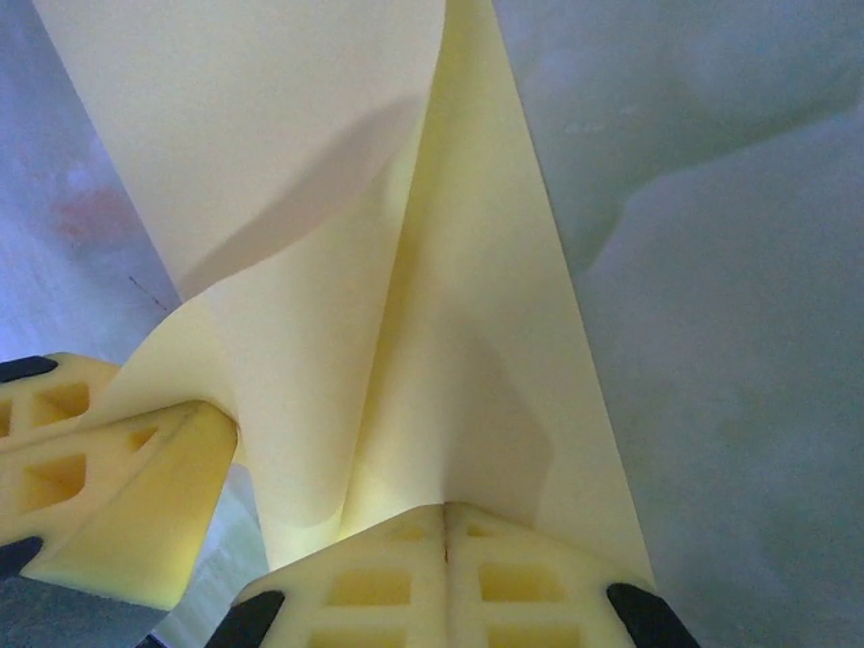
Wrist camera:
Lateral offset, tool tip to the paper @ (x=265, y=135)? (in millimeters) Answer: Left: 29 millimeters
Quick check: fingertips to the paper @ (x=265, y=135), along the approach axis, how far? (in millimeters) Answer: 20 millimeters
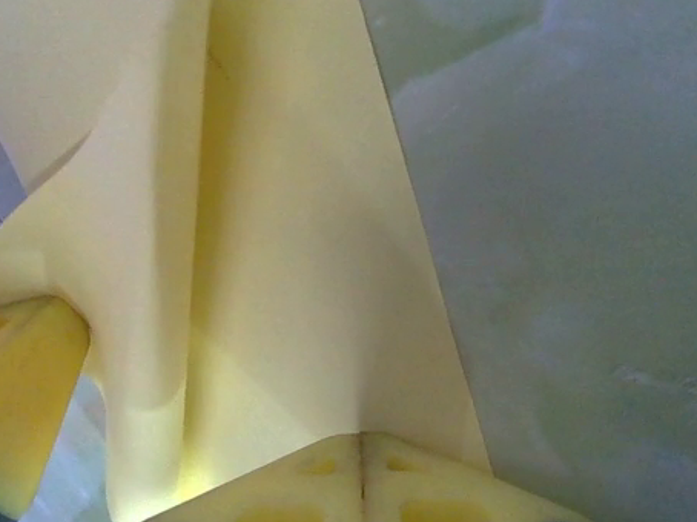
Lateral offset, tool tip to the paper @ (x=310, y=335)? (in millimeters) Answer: Left: 8 millimeters
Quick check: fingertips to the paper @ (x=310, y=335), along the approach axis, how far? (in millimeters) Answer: 7 millimeters
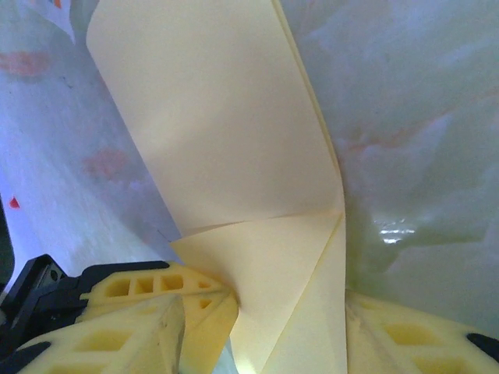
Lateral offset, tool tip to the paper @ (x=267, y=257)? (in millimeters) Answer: Right: 5 millimeters
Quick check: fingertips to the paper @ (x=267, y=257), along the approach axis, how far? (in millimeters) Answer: 28 millimeters
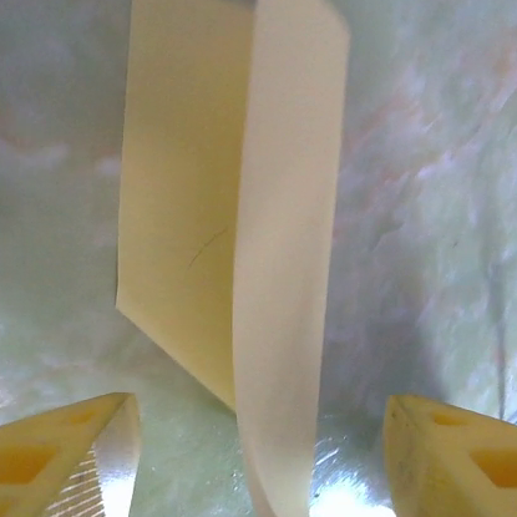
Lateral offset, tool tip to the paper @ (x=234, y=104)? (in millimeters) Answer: Left: 10 millimeters
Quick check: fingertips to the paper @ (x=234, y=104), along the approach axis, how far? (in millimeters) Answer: 102 millimeters
